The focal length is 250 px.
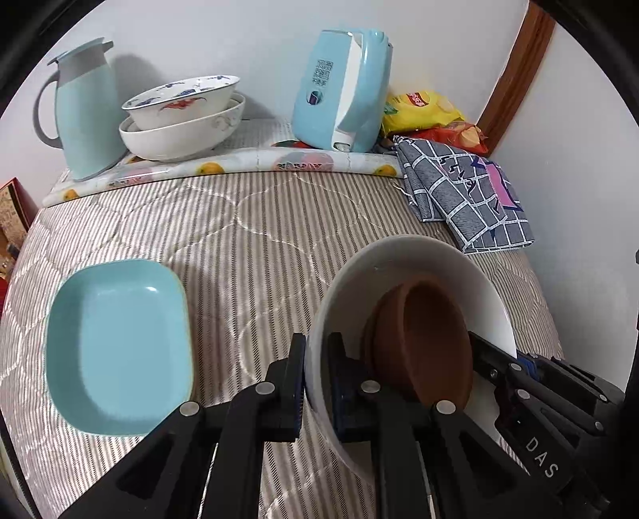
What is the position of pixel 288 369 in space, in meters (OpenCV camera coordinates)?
(-0.010, 0.034, 0.087)

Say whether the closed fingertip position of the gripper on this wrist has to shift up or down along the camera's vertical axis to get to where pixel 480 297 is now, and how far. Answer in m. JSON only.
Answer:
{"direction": "up", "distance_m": 0.023}

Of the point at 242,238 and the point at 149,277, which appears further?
the point at 242,238

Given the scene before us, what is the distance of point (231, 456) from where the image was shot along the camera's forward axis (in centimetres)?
4.8

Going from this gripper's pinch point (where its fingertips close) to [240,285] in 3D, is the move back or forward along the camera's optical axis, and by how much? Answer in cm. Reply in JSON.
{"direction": "forward", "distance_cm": 8.8}

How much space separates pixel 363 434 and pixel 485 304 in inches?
4.26

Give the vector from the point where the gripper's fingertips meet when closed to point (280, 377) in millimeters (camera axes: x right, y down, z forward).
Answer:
(-13, 2, -46)

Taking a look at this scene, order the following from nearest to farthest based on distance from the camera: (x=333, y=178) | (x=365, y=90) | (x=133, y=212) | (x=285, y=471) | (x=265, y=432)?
(x=265, y=432) < (x=285, y=471) < (x=365, y=90) < (x=133, y=212) < (x=333, y=178)

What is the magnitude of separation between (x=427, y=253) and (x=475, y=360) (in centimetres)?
6.9

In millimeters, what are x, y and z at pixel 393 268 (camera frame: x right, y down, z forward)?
(41, -5, 124)

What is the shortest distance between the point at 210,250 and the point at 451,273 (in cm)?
21.3

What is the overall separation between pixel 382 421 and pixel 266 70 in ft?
1.63

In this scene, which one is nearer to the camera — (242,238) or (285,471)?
(285,471)

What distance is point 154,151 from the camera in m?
0.23

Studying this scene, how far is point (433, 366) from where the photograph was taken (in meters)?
0.12

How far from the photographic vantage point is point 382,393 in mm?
74

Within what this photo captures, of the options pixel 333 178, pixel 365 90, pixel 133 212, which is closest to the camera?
pixel 365 90

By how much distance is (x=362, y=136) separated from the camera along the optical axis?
1.053 ft

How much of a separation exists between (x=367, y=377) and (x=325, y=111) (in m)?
0.34

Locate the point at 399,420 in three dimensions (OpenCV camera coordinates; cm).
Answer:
(2.5, 4.2, 6.1)

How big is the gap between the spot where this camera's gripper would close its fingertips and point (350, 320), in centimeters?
2.5

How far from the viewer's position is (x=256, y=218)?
0.26m

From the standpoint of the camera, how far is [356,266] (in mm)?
103

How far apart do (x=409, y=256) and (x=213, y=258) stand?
0.18 meters

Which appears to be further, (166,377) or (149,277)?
(149,277)

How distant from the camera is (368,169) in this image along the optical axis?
32.5 centimetres

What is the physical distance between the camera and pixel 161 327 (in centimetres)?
17.1
